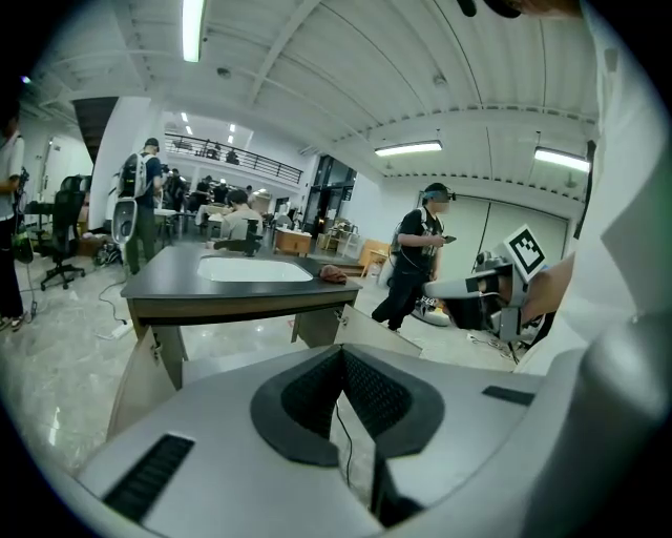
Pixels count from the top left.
Tell me whether the cabinet near (231, 290) is closer to the camera than the point at (450, 251). True or false? True
ok so the point at (362, 153) and the point at (415, 156), which one is further away from the camera in this shot
Use a full sentence. For the point at (362, 153) versus the point at (415, 156), the deeper object is the point at (362, 153).
Need to know how much deeper the point at (357, 260) is than the point at (244, 205). Use a full sentence. Depth-wise, the point at (357, 260) exceeds the point at (244, 205) by 302 cm.
Camera distance of the point at (330, 124)? Use a full sentence. The distance from the camera to the point at (330, 124) is 249 cm.
Tell me the distance from the camera to the point at (391, 149). Use a full sentence. The point at (391, 149) appears at a camera distance of 241 cm.
Measure the straight-line distance from the point at (357, 260) to the cabinet near (231, 290). Use a full sentence. The distance separating the point at (357, 260) and the cabinet near (231, 290) is roughly 419 cm.
